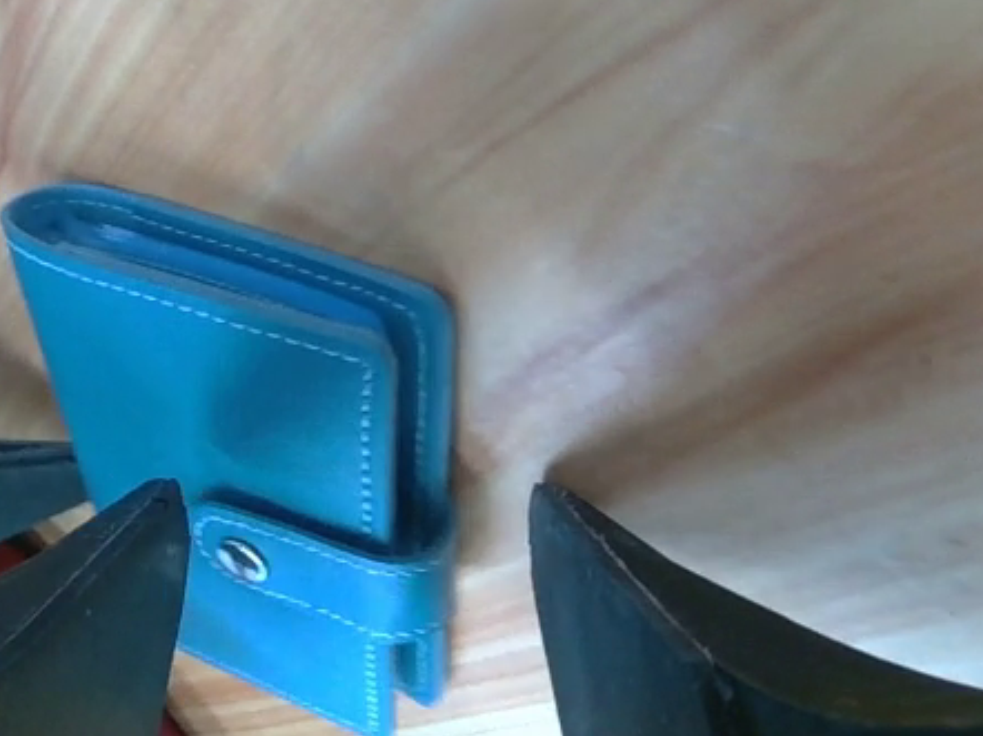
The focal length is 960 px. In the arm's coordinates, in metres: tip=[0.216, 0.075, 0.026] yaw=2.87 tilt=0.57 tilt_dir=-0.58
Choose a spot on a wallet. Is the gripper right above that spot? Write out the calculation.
Wallet: at (245, 354)
Spot straight below the gripper: (332, 498)
Error right in the picture ≈ -0.014 m
Error up in the picture ≈ 0.023 m
Picture right, in the arm's axes = (cos(yaw), sin(yaw)) = (cos(2.87), sin(2.87)) = (-0.963, 0.268)
Picture up, in the arm's axes = (-sin(yaw), cos(yaw)) = (-0.268, -0.963)
Move = error right × picture right + error up × picture up = -0.014 × (-0.963, 0.268) + 0.023 × (-0.268, -0.963) = (0.007, -0.026) m
Target = tip + move = (0.216, 0.075) + (0.007, -0.026) = (0.223, 0.049) m
Length of the move = √(0.007² + (-0.026)²) = 0.027 m
Lined up (within 0.02 m)? 0.027 ≥ 0.02, so no
